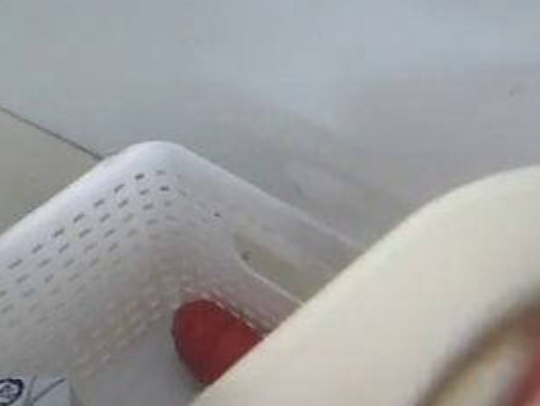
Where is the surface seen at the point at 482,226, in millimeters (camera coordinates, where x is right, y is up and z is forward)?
(51, -6, 218)

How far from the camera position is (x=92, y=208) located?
330 mm

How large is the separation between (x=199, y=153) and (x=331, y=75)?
0.369 ft

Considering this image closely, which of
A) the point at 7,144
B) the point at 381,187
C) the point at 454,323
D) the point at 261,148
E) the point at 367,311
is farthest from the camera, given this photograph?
the point at 7,144

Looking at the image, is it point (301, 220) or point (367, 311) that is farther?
point (301, 220)

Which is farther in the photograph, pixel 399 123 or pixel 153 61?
pixel 153 61

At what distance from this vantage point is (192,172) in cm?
33.2

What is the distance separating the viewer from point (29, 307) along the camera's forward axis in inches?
12.79

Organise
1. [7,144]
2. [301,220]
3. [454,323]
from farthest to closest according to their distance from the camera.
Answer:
[7,144]
[301,220]
[454,323]

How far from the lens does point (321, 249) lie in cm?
29.5

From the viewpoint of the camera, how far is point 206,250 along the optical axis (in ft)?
1.15

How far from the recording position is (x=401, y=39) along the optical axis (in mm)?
285

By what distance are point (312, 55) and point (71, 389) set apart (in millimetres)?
148

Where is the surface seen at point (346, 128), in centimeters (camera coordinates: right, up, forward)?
(2.8, 2.8, 33.1)

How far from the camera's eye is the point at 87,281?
34.1 cm

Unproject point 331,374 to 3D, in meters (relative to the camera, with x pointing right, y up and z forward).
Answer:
(0.014, -0.040, 0.206)

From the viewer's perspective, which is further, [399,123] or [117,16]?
[117,16]

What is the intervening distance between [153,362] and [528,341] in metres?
0.17

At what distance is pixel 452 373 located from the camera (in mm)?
239

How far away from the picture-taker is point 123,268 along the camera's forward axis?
35.3 cm

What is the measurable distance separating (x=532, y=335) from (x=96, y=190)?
167 mm

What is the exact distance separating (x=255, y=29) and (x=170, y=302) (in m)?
0.12

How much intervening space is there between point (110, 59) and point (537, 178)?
252 millimetres
